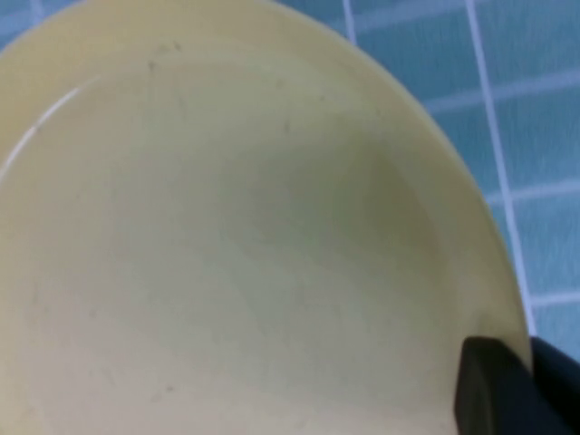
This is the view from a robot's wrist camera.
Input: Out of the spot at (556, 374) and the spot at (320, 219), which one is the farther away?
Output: I'd go with the spot at (320, 219).
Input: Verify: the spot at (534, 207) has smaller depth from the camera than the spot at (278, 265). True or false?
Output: false
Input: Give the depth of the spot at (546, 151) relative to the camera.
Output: The camera is 22.3 centimeters from the spot at (546, 151).
